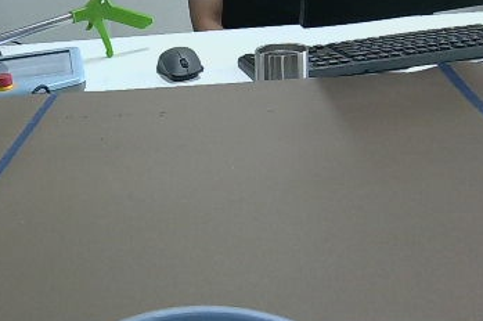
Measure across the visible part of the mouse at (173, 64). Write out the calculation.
True size ≈ 7.2 cm
Opposite edges: (158, 64), (201, 64)
Size in the image = 201 - 158 = 43 px
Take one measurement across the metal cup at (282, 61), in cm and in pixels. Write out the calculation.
True size ≈ 5.6 cm
Opposite edges: (255, 61), (307, 61)
Size in the image = 307 - 255 = 52 px
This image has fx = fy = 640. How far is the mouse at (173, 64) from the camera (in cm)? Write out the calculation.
Depth = focal length × true size / size in the image = 640 × 7.2 / 43 = 107.2 cm
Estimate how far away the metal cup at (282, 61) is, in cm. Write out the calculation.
Depth = focal length × true size / size in the image = 640 × 5.6 / 52 = 68.9 cm
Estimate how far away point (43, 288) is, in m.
0.357
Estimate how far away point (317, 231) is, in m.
0.385
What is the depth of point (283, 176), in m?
0.459
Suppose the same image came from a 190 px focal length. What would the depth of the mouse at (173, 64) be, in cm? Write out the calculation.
Depth = focal length × true size / size in the image = 190 × 7.2 / 43 = 31.8 cm
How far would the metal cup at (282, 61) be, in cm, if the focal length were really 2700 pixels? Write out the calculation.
Depth = focal length × true size / size in the image = 2700 × 5.6 / 52 = 290.8 cm
